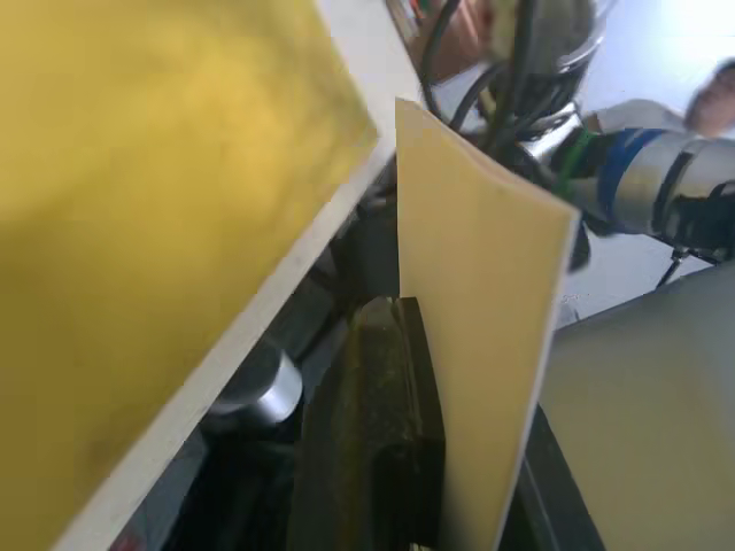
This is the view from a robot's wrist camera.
Seen from the camera, pixel (566,133) lies at a depth of 30.4 centimetres.
A string stretched from pixel (539,153) to pixel (566,133) would measure 2.8 centimetres.
The depth of pixel (270,198) is 22.9 centimetres.
